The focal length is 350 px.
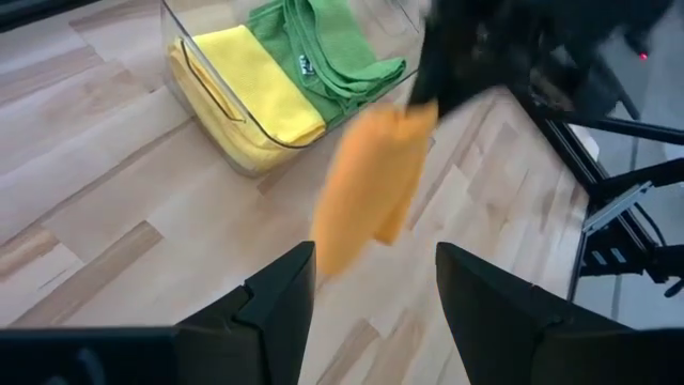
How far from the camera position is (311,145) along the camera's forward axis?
0.408 meters

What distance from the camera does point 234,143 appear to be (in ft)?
1.077

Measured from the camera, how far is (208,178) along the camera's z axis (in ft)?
1.102

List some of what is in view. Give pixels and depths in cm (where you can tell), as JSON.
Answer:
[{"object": "yellow towel", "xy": [262, 90], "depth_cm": 35.0}, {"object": "green towels", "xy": [332, 54], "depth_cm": 39.3}, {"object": "clear container", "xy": [215, 102]}]

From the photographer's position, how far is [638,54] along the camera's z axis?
3.281 ft

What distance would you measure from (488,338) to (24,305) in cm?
31.4

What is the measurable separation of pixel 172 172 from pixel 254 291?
0.946ft

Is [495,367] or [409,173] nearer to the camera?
[495,367]

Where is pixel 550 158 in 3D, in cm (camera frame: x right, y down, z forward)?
(42.1, -7.5, 70.2)

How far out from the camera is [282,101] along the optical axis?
1.165ft

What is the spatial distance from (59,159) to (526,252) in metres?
0.618

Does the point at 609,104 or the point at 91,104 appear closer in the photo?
the point at 609,104

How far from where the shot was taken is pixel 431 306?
0.434 m

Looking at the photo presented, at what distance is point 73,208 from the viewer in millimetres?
273

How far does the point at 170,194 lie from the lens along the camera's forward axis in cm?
31.4

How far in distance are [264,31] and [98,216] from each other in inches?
9.76

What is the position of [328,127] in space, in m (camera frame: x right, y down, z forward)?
(-0.018, -0.076, 0.388)

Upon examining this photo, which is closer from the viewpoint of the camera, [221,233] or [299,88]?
[221,233]
